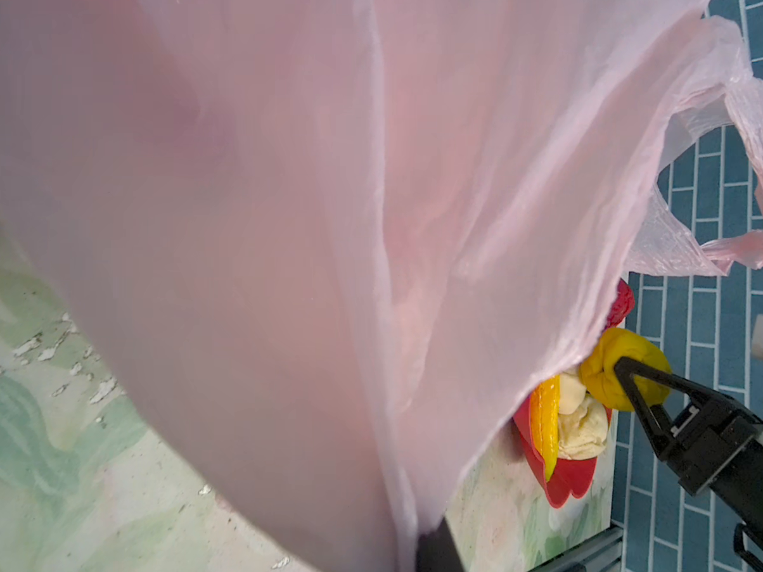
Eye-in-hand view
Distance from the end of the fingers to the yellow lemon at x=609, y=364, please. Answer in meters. Something like 0.330 meters.
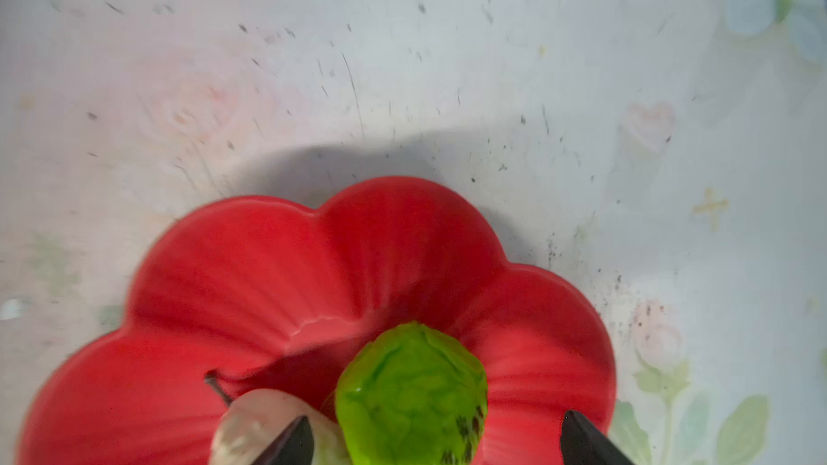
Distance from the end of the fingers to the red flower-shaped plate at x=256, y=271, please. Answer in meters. Something like 0.118 meters.
